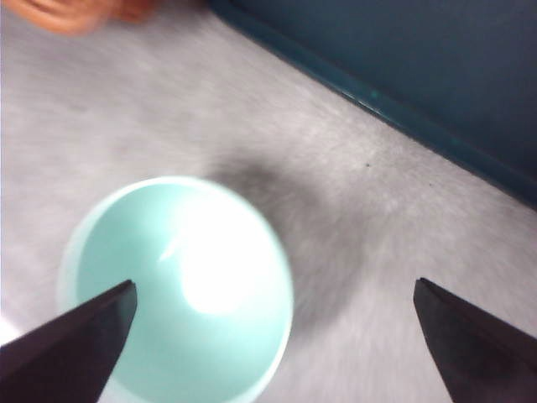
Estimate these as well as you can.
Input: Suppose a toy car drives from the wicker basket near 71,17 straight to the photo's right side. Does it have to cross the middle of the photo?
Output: yes
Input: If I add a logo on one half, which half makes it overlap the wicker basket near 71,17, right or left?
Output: left
